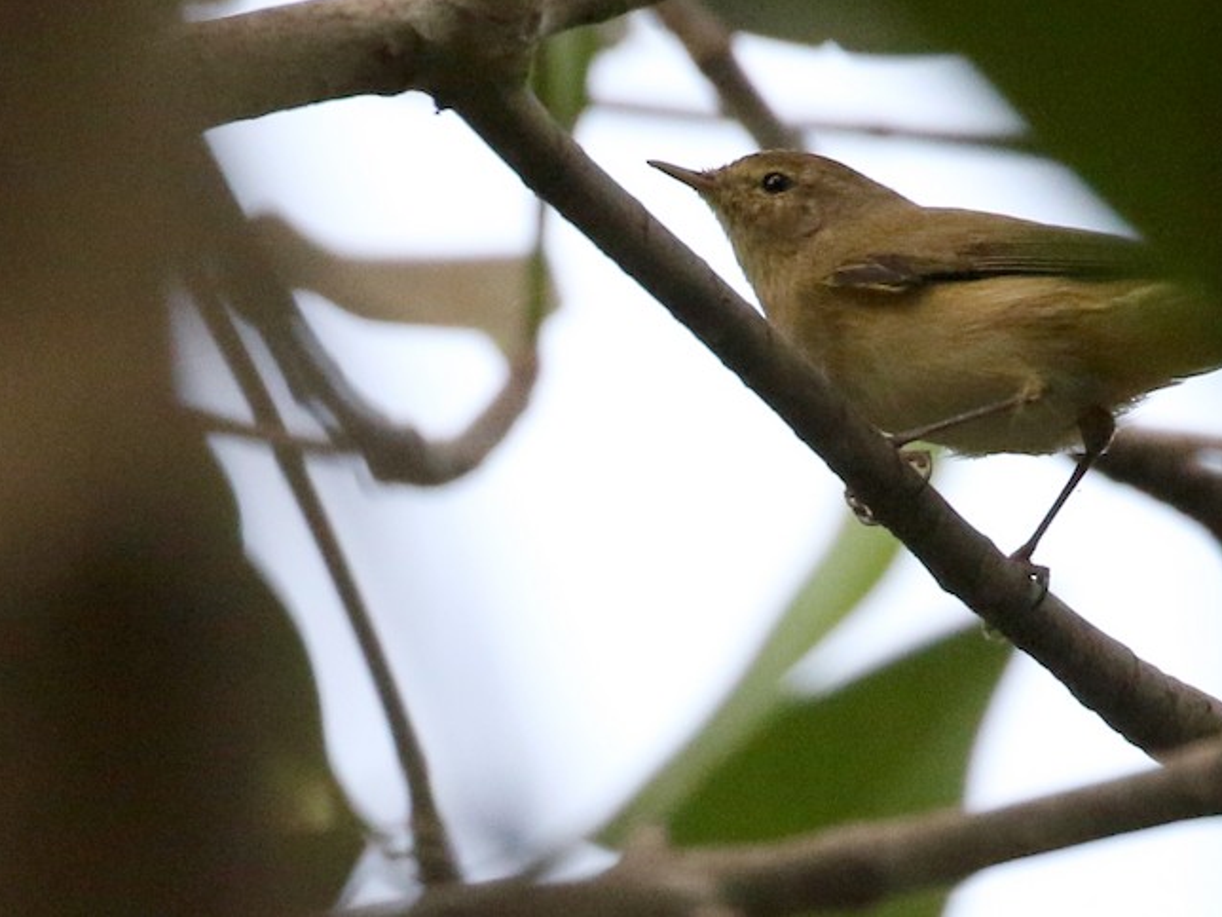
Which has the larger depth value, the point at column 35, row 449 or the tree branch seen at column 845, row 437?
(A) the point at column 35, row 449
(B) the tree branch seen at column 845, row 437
B
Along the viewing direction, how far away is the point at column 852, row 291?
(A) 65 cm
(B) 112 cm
A
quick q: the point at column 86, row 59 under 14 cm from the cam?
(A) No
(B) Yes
A
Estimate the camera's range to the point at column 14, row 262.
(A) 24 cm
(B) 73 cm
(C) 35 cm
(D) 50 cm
A
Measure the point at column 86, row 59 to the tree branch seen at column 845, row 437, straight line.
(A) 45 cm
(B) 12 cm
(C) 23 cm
C
